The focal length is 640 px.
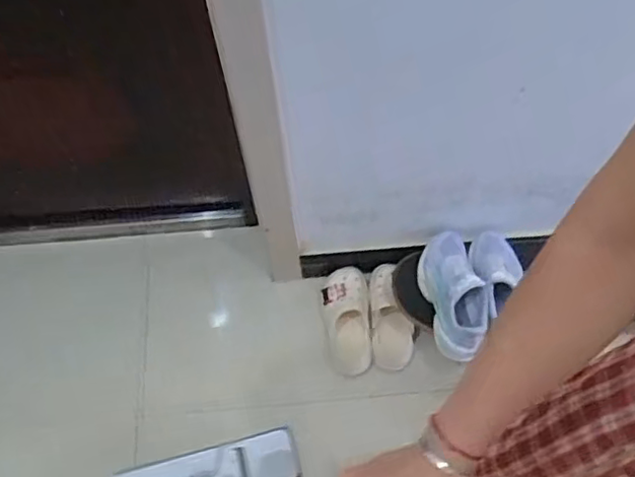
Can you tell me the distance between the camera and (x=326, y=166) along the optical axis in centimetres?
105.8

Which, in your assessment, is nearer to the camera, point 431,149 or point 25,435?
point 431,149

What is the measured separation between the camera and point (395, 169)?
3.585ft

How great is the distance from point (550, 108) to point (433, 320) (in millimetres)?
414

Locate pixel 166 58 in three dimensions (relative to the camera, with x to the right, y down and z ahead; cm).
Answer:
(-25.7, -30.4, 116.7)

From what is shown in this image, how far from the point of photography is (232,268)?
1438mm

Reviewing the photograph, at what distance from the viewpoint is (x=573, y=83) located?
3.369 ft

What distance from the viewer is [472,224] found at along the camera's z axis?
1.234 metres

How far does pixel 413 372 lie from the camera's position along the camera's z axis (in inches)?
48.89

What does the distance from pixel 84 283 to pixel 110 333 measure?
0.392 ft

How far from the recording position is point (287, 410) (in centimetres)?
120.5

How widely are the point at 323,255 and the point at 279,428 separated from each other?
0.353 m

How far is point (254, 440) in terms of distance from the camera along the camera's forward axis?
118.7cm

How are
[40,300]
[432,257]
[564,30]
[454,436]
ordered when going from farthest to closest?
1. [40,300]
2. [432,257]
3. [564,30]
4. [454,436]

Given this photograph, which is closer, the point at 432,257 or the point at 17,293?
the point at 432,257

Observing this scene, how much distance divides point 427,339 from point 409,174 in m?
0.347

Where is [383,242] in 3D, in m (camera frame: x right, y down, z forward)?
(0.133, 0.010, 1.272)

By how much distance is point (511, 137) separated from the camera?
1077mm

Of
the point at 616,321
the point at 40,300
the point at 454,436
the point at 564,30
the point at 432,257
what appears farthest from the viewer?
the point at 40,300

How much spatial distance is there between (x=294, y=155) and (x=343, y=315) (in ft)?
1.204

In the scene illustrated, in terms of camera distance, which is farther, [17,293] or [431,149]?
[17,293]

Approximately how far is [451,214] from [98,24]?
0.665m

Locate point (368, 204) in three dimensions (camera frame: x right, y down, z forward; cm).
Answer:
(9.4, -5.8, 116.6)
